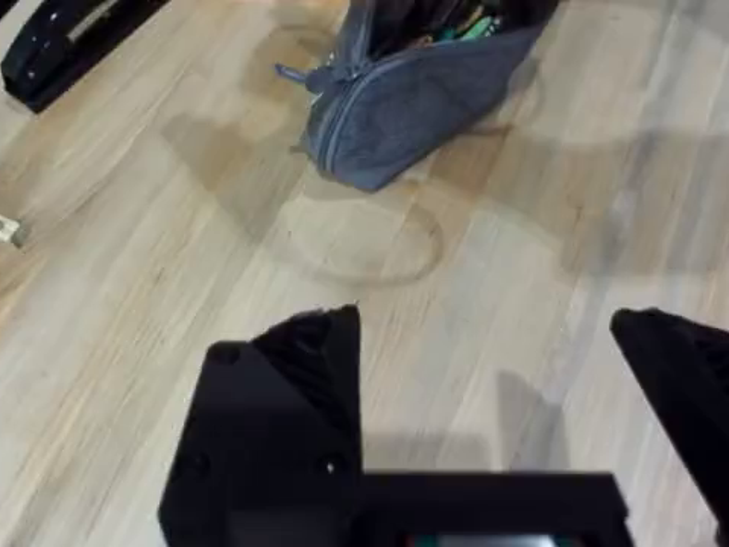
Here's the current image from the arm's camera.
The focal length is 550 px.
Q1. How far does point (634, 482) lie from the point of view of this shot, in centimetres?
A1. Roughly 36.5 centimetres from the viewpoint.

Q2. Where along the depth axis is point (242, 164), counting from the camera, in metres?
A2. Maybe 0.445 metres.

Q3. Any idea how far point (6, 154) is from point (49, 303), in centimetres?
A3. ~13.8 centimetres

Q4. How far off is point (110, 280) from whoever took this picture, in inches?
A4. Somewhere near 16.2 inches.

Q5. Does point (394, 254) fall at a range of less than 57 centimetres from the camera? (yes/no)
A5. yes

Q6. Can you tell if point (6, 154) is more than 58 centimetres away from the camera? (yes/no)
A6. no

